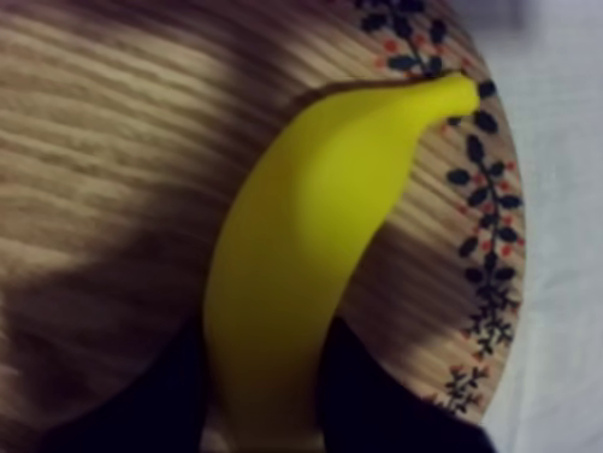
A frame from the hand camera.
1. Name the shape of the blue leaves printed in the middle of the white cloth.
The cloth is plain; the leaves are on the wooden-looking item's rim.
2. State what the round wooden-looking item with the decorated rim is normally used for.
It is normally used for holding or serving food.
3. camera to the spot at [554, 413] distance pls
about 0.183 metres
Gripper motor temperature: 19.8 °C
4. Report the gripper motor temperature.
The gripper motor temperature is 19.8 °C.
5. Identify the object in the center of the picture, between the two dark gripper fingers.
It is a yellow banana, possibly a toy one.
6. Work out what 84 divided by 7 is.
84 divided by 7 is 12.
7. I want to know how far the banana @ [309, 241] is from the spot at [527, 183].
about 0.088 metres
